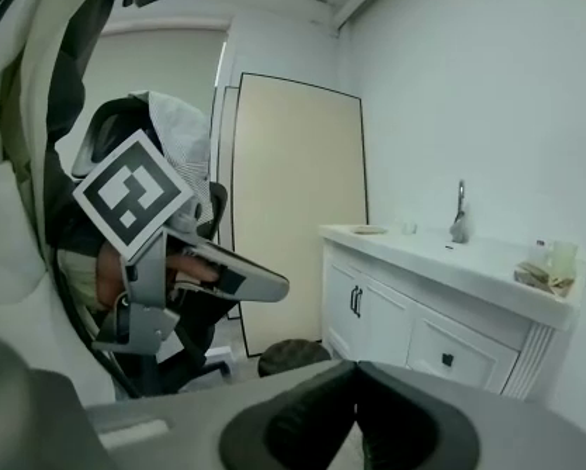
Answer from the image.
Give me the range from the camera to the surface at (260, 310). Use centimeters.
125
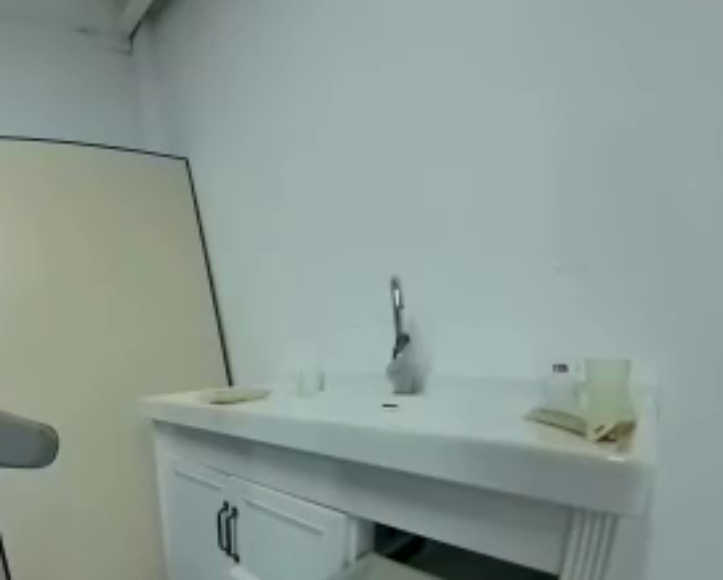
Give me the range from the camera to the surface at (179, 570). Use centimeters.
78
